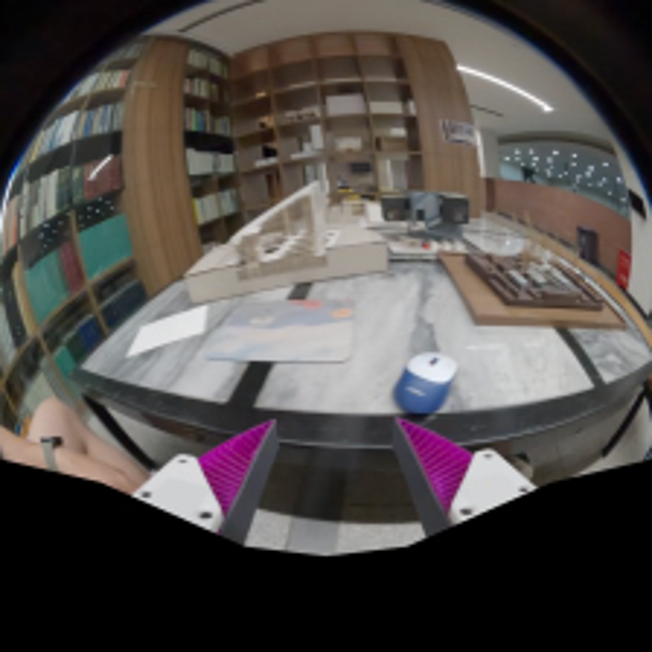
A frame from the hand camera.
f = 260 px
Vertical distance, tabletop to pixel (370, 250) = 62 mm
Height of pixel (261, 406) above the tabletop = 0 mm
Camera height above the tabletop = 235 mm
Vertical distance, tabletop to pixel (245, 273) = 51 mm
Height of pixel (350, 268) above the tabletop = 21 mm
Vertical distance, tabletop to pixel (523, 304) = 18 mm
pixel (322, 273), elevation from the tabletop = 17 mm
